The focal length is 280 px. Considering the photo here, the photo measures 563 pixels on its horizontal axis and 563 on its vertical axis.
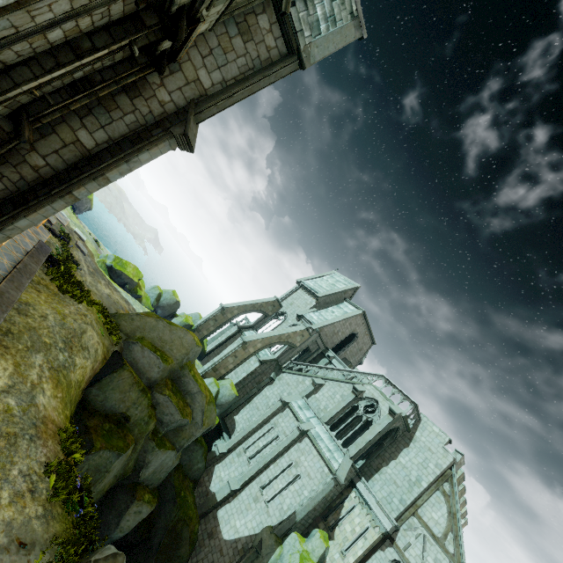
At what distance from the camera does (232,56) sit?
10.3 metres

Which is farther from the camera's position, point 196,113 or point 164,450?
point 164,450

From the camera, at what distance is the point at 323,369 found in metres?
27.2

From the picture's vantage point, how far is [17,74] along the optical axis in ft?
17.2

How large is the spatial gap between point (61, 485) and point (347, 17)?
20300mm

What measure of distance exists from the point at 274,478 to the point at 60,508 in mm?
17155

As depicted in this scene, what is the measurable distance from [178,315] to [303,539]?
74.1ft

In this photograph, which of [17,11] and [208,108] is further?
[208,108]

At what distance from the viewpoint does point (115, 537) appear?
47.5 ft

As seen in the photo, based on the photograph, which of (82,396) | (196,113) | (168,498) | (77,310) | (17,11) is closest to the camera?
(17,11)

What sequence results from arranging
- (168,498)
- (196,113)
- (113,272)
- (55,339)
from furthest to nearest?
(113,272), (168,498), (55,339), (196,113)

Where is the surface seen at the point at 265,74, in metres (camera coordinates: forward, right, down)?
(10.88, -0.63, -8.00)

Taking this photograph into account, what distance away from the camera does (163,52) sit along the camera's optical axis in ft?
27.8

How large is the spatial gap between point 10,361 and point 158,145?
8425 mm

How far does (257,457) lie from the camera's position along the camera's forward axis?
22.5m

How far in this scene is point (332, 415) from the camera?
23.3m

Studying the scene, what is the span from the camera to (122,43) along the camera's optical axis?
6.01 metres

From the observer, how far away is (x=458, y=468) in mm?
21844

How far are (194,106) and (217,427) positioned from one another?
25537 millimetres

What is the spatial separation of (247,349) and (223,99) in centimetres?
2111

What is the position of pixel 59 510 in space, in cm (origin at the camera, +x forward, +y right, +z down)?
(709, -559, 577)

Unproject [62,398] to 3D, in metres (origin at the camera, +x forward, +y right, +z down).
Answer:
(10.23, -7.94, 4.23)

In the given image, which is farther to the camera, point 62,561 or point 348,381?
point 348,381
